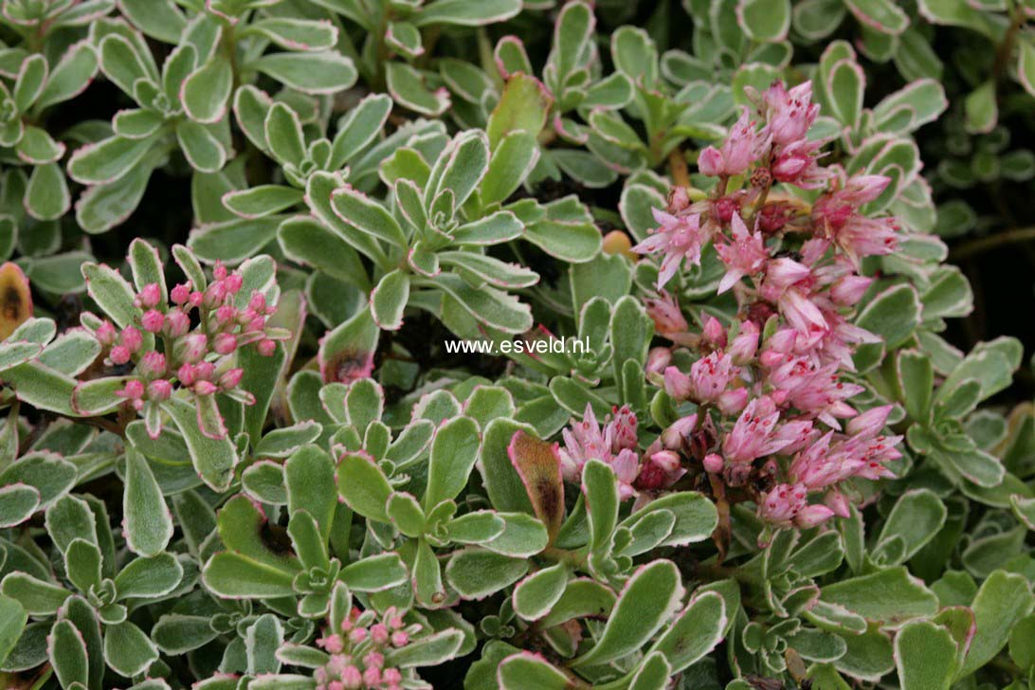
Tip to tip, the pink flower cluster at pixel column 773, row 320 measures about 8 cm.
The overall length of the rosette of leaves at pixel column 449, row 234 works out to 5 cm.
